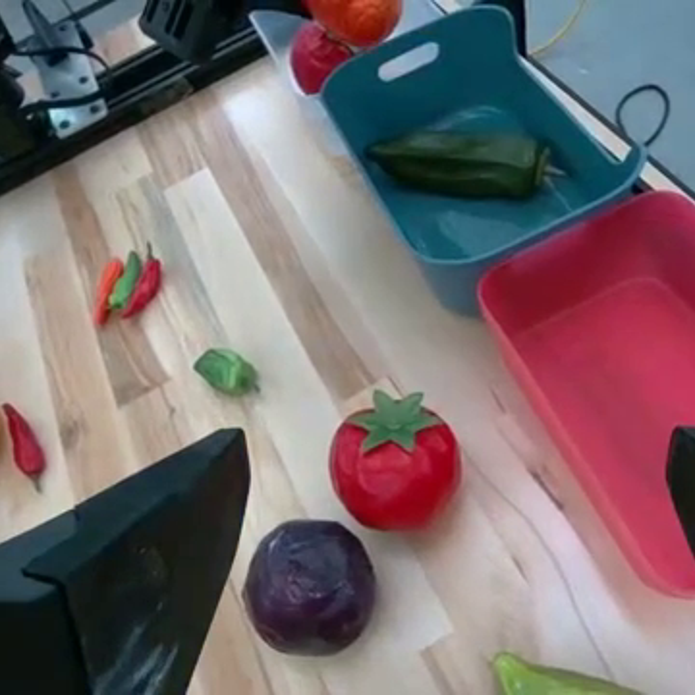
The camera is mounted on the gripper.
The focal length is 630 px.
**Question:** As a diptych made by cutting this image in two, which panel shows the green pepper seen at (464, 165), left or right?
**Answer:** right

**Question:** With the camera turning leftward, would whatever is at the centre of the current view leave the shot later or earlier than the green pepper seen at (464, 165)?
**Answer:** later

